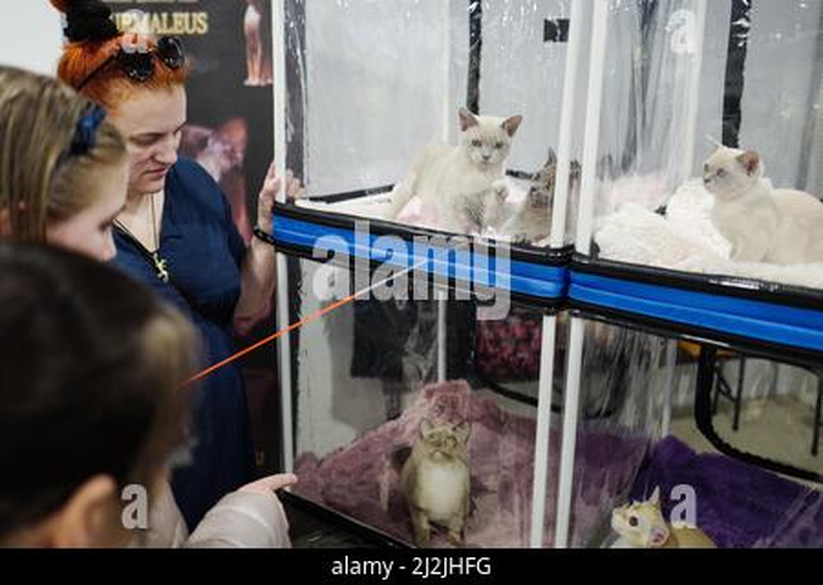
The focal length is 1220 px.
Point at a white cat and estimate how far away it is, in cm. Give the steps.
Position in the image: (461, 176)
Opposite edges: (395, 220), (520, 116)
Span in the image = √((520 − 395)² + (220 − 116)²) = 163 px
Physical span ≈ 28.5 cm
Depth = focal length × physical span ÷ span in the image = 1220 × 28.5 ÷ 163 = 213.3 cm
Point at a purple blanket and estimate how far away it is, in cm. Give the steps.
Position in the image: (489, 467)
Opposite edges: (299, 470), (635, 474)
Span in the image = √((635 − 299)² + (474 − 470)²) = 336 px
Physical span ≈ 63.0 cm
Depth = focal length × physical span ÷ span in the image = 1220 × 63.0 ÷ 336 = 228.8 cm
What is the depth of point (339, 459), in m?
2.49
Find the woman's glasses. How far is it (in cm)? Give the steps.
Position in the image: (143, 59)
Opposite edges: (77, 86), (181, 50)
Span in the image = √((181 − 77)² + (86 − 50)²) = 110 px
Physical span ≈ 17.3 cm
Depth = focal length × physical span ÷ span in the image = 1220 × 17.3 ÷ 110 = 191.9 cm
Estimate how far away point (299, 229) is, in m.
2.27
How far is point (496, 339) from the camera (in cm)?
223.8
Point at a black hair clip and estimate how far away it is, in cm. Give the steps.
Position in the image: (86, 130)
Opposite edges: (75, 154), (99, 106)
Span in the image = √((99 − 75)² + (154 − 106)²) = 54 px
Physical span ≈ 6.5 cm
Depth = focal length × physical span ÷ span in the image = 1220 × 6.5 ÷ 54 = 146.9 cm
